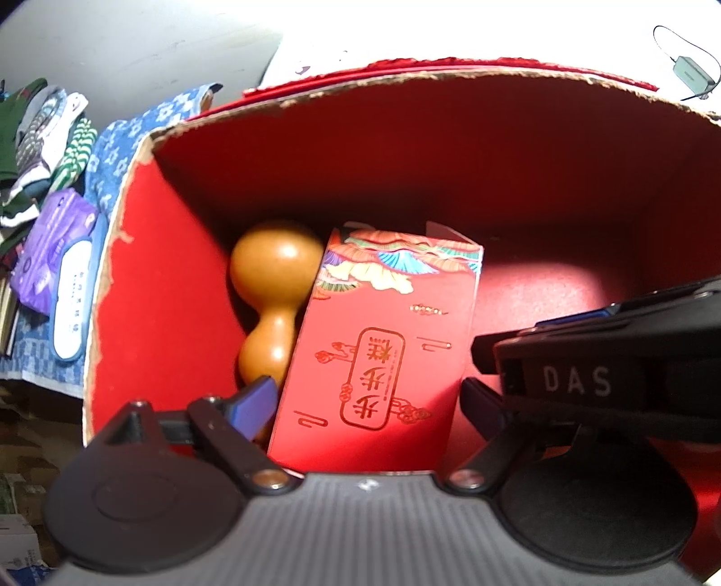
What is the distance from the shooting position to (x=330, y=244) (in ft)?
0.568

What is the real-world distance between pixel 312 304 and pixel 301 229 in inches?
1.67

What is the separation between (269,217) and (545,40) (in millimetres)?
404

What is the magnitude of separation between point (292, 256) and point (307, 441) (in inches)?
3.58

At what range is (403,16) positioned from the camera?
1.060 ft

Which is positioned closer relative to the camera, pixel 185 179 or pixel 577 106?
pixel 577 106

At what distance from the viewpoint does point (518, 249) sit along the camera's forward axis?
0.202 metres

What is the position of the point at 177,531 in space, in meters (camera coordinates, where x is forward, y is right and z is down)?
(0.039, -0.032, 0.039)

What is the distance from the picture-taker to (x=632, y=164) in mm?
129

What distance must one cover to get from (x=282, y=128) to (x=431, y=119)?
60 mm

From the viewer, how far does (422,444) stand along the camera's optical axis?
137mm

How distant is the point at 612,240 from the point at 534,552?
9.15 inches

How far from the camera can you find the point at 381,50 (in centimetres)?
29.4

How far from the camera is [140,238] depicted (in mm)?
110

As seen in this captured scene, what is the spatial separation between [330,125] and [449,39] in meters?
0.306

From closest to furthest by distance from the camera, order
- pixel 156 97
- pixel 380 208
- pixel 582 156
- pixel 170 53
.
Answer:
pixel 582 156 < pixel 380 208 < pixel 170 53 < pixel 156 97

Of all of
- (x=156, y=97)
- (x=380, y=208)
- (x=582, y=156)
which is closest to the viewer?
(x=582, y=156)

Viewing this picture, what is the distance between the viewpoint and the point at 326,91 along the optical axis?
104mm

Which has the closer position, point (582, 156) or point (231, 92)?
point (582, 156)

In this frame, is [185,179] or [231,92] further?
[231,92]

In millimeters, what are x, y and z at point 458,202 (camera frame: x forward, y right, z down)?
(175, 49, -54)

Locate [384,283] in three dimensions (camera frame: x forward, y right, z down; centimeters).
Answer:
(16.1, 0.7, -0.8)

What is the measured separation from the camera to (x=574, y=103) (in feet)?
0.335
